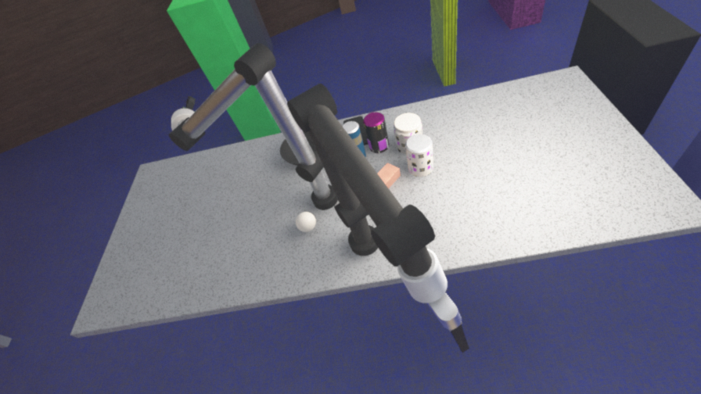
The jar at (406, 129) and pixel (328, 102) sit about 0.475 m from each other.
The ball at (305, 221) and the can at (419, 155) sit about 0.363 m from each other.
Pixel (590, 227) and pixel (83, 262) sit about 2.757 m from each other.
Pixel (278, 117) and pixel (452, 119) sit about 0.621 m from each other.
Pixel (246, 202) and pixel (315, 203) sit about 0.255 m from each other.
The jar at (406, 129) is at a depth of 1.031 m.
